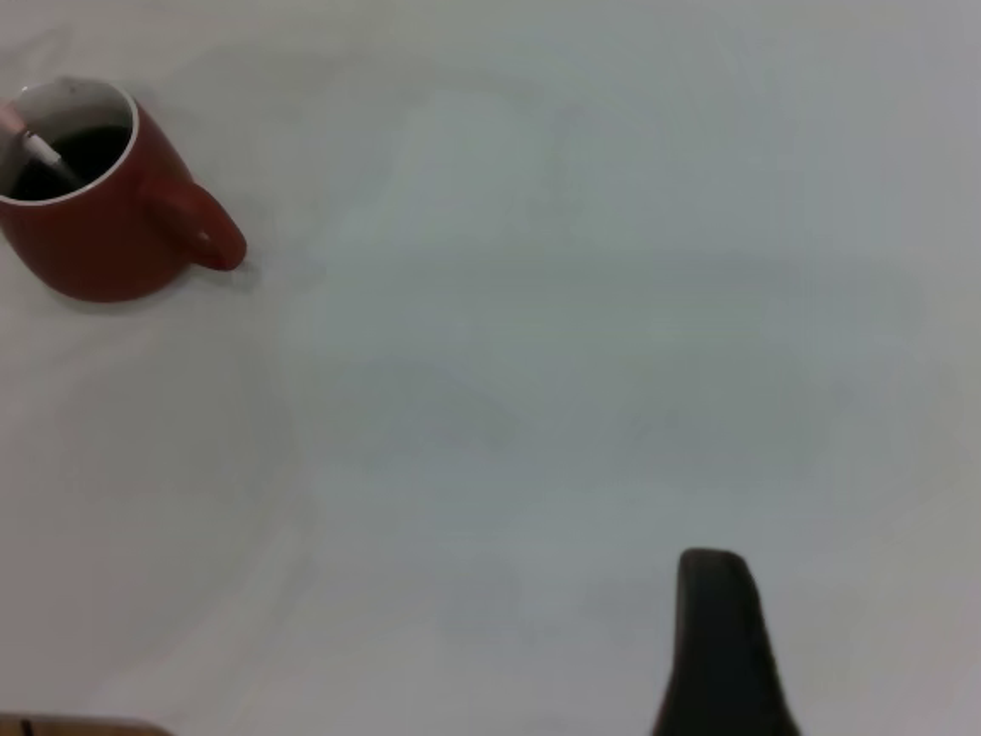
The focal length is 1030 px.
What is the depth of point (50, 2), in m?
0.658
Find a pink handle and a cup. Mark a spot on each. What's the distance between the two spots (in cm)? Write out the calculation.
Pink handle: pixel (182, 208), depth ≈ 50.5 cm
Cup: pixel (107, 242), depth ≈ 50.5 cm
Difference across the image ≈ 4.0 cm
Depth difference = 50.5 - 50.5 = 0.0 cm
Total distance = sqrt(difference across the image^2 + depth difference^2) = sqrt(4.0^2 + 0.0^2) = 4.0 cm
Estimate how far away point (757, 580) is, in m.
0.475
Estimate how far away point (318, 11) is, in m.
0.655
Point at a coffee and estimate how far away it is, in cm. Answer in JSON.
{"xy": [92, 150], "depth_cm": 55.3}
